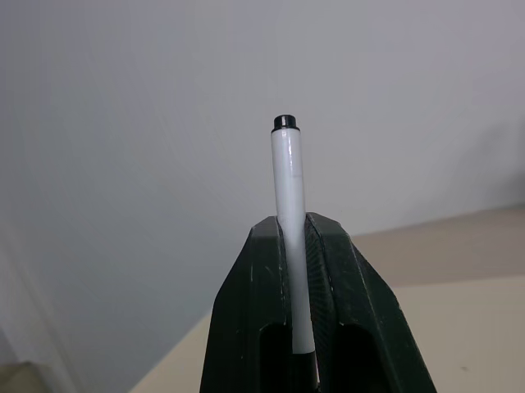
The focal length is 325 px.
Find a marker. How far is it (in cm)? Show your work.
Position in the image: (291, 238)
Edges: (284, 115), (300, 354)
Size in pixels = √((300 - 284)² + (354 - 115)²) = 240 px
True size ≈ 6.9 cm
Distance from the camera = focal length · true size / size in pixels = 325 · 6.9 / 240 = 9.3 cm
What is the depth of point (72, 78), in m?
0.759
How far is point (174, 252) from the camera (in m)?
0.775
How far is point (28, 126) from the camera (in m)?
0.781
